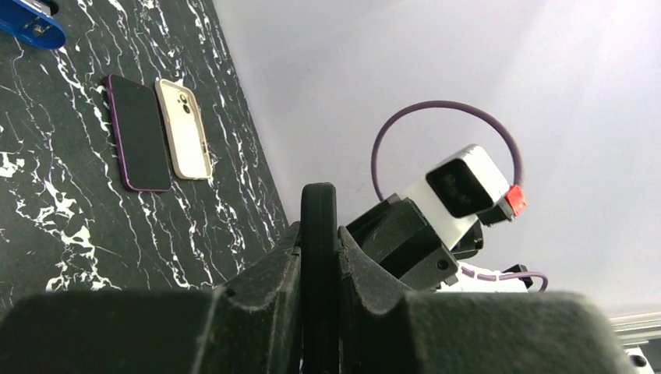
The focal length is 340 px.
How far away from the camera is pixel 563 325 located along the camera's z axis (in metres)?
0.032

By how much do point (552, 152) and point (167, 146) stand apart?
0.722 meters

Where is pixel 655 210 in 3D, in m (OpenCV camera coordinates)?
(0.660, 0.041, 0.665)

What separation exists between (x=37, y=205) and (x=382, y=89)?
634mm

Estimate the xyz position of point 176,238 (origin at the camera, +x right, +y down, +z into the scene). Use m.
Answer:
(-0.194, 0.064, 0.440)

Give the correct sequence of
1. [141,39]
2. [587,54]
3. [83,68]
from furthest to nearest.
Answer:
[587,54] → [141,39] → [83,68]

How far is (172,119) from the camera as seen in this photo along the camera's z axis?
0.493m

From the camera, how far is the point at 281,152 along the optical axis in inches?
32.18

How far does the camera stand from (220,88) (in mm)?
672

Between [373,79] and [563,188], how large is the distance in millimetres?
459

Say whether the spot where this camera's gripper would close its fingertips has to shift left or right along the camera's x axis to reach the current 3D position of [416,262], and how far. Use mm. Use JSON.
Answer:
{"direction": "right", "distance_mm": 66}

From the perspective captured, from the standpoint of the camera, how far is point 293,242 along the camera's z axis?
117 millimetres

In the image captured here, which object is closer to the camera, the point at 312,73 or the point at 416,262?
the point at 416,262

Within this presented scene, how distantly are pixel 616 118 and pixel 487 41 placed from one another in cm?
28.8

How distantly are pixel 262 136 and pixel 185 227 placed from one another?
0.380 meters

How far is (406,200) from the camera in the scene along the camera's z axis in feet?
0.773

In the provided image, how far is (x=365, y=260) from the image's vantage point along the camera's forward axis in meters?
0.100

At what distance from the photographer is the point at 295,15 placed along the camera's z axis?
2.474 feet

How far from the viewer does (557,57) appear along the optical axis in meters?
0.652

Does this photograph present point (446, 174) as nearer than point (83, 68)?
Yes

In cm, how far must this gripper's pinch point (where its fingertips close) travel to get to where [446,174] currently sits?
12.8

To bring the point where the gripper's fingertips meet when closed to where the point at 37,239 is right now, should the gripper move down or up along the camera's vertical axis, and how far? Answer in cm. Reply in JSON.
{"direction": "down", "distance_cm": 2.4}

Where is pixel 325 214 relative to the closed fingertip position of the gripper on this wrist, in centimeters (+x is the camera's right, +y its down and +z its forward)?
(0.3, -1.0, -3.6)

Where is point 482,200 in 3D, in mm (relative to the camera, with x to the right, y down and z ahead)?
(107, 7, 226)

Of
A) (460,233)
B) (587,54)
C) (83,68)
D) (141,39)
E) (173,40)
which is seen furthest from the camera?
(587,54)

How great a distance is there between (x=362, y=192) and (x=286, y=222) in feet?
0.628
